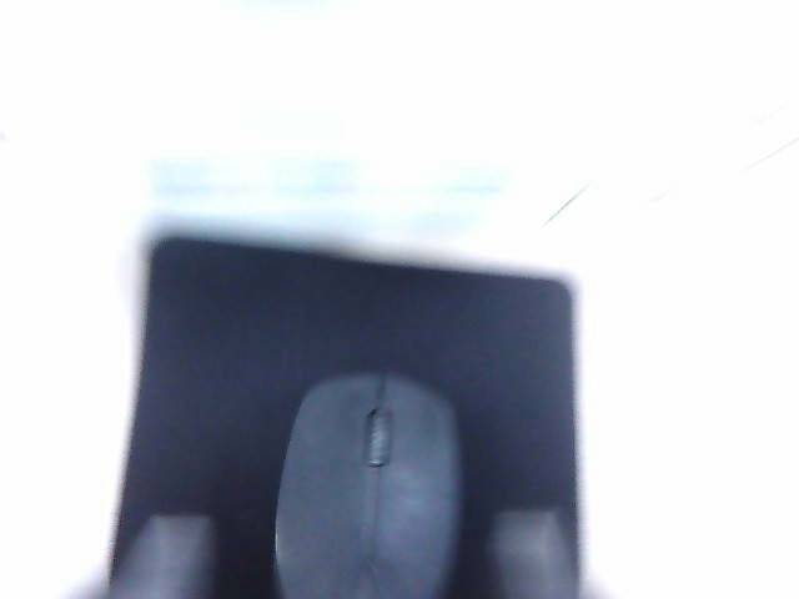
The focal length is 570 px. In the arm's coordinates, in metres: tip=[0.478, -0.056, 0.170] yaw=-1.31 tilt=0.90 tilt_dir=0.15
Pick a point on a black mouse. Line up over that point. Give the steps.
Black mouse: at (353, 477)
Going straight down, the gripper lands at: (337, 509)
Gap right in the image ~ 0.005 m
Gap up in the image ~ 0.011 m
Image right, in the arm's axes = (cos(yaw), sin(yaw)) = (cos(-1.31), sin(-1.31)) = (0.258, -0.966)
Image up, in the arm's axes = (-sin(yaw), cos(yaw)) = (0.966, 0.258)
Move = gap right * image right + gap up * image up = 0.005 * (0.258, -0.966) + 0.011 * (0.966, 0.258) = (0.012, -0.002) m
New position = tip + move = (0.478, -0.056) + (0.012, -0.002) = (0.490, -0.058) m
Length of the move = sqrt(0.012**2 + (-0.002)**2) = 0.012 m
Lined up before the move (within 0.02 m)? 0.012 < 0.02, so yes
